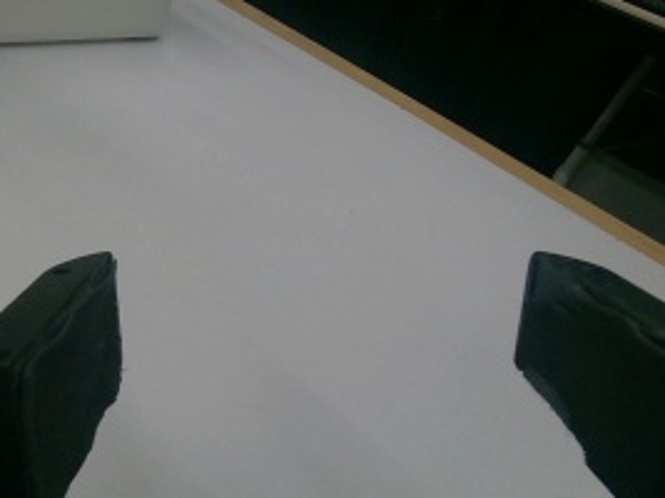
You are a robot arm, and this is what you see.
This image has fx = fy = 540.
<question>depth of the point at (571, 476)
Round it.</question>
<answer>About 0.23 metres</answer>
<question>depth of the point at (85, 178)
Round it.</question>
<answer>About 0.26 metres</answer>
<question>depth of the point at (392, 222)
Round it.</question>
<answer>About 0.33 metres</answer>
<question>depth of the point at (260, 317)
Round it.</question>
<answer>About 0.23 metres</answer>
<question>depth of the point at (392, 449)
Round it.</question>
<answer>About 0.20 metres</answer>
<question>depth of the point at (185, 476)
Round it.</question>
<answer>About 0.16 metres</answer>
